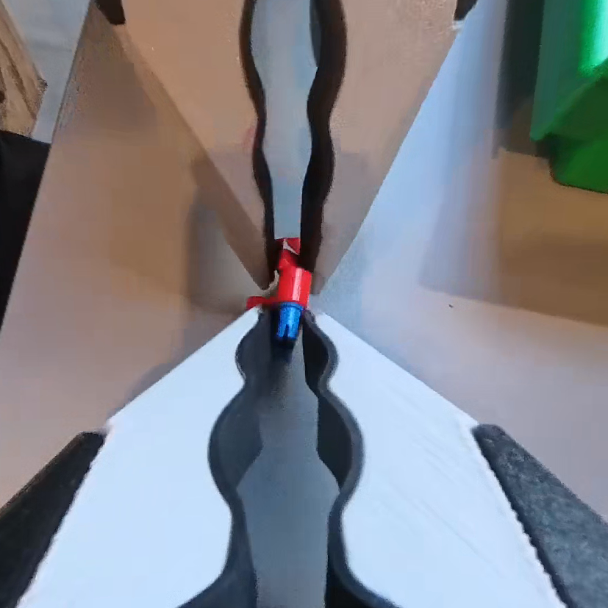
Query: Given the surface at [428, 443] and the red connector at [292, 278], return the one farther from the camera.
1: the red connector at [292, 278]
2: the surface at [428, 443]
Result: 1
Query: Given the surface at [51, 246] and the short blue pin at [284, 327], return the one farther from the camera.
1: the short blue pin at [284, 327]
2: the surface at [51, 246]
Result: 2
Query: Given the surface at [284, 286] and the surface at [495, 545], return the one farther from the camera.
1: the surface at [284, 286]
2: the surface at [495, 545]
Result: 1
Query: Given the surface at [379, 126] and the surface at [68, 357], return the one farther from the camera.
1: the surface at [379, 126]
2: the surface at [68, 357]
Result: 2
